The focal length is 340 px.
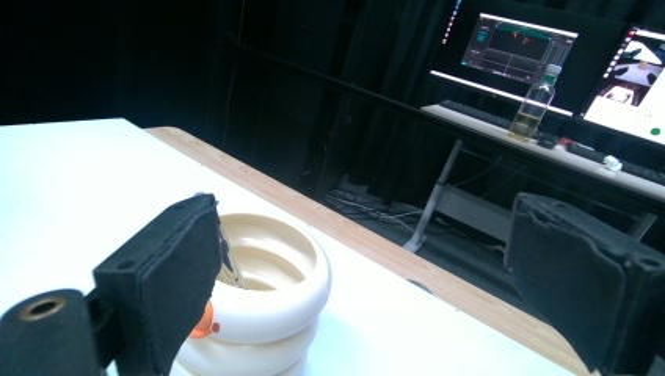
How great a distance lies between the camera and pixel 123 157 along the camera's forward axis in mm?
466

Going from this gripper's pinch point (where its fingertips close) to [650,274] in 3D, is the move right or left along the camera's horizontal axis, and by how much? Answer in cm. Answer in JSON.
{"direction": "right", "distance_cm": 4.4}

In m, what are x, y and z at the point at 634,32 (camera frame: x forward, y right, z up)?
(1.198, 1.068, 0.550)

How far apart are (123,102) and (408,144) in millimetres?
1487

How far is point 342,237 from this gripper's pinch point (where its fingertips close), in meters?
0.374

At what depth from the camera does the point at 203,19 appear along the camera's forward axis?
1.331 metres

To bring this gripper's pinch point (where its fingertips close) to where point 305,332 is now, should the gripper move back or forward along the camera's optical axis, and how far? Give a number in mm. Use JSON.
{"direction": "forward", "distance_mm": 95}

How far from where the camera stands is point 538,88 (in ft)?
3.569

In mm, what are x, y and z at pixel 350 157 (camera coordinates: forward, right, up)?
(2174, 119, 193)

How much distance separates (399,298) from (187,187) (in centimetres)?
29.8

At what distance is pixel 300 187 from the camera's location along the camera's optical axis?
5.719 ft

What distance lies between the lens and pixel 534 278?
0.081 metres

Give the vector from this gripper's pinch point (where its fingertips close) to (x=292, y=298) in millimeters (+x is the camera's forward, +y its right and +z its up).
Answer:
(73, -30, -54)

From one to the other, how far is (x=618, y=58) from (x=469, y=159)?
69.9 cm

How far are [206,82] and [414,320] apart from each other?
1355mm

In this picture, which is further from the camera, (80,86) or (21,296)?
(80,86)

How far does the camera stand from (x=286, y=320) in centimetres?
18.4

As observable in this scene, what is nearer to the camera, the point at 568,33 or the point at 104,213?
the point at 104,213

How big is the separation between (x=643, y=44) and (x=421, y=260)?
53.27 inches

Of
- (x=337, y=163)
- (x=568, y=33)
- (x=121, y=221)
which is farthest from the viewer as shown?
(x=337, y=163)

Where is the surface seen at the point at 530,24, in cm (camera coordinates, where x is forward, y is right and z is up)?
(131.5, 77.4, 63.6)

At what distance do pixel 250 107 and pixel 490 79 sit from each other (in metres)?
1.064

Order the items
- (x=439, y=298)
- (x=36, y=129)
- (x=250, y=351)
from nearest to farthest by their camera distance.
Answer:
1. (x=250, y=351)
2. (x=439, y=298)
3. (x=36, y=129)

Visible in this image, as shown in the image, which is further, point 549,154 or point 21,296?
point 549,154

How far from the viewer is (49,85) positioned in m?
1.041

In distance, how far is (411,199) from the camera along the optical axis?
218.3 cm

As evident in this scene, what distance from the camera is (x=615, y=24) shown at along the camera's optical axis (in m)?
1.211
